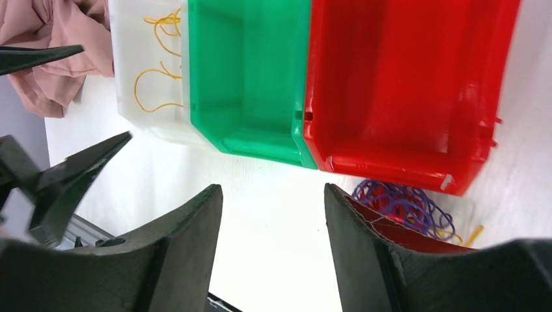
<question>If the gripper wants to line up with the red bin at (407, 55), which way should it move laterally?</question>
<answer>right</answer>
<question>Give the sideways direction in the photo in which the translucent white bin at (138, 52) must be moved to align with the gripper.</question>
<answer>right</answer>
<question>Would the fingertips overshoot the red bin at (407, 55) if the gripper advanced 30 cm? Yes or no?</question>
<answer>Yes</answer>
